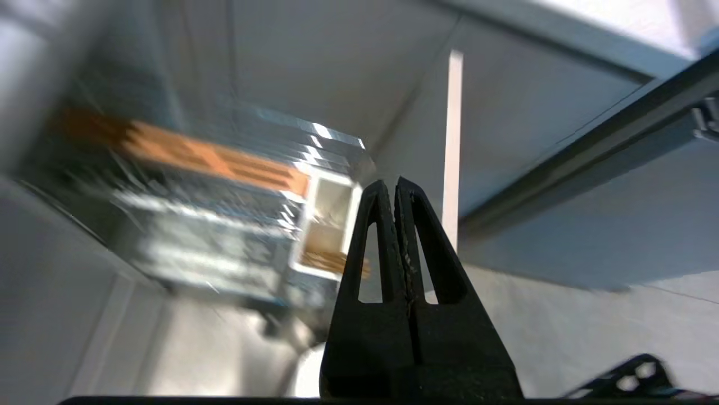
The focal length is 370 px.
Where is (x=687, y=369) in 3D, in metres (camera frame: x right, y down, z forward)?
(1.142, 0.553, 1.255)

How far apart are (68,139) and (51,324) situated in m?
0.254

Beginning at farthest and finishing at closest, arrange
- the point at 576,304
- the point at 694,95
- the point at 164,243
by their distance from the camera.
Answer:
the point at 576,304
the point at 164,243
the point at 694,95

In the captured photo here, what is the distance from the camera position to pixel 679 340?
4.170 feet

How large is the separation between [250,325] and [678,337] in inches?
57.49

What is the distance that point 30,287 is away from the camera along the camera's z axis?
0.380 metres

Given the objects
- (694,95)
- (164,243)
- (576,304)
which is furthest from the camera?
(576,304)

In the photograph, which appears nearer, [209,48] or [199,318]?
[209,48]

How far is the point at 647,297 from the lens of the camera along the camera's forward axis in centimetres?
127.2

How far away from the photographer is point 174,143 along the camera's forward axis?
538 mm

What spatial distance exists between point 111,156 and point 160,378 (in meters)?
0.660

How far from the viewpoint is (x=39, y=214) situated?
37.0cm

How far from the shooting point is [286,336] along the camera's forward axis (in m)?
1.035

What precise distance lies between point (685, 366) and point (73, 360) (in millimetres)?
1736

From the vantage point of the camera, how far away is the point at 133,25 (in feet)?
1.601

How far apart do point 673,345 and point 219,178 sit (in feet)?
5.170

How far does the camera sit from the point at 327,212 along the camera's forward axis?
0.571 m

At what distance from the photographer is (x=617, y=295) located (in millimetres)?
1237

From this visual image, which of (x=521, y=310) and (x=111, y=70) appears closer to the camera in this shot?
(x=111, y=70)

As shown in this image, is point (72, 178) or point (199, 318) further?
point (199, 318)

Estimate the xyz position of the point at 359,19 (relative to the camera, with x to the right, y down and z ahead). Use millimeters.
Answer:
(1, -276, 527)

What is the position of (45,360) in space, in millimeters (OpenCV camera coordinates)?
(-372, 178, 428)

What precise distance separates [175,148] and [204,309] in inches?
24.05
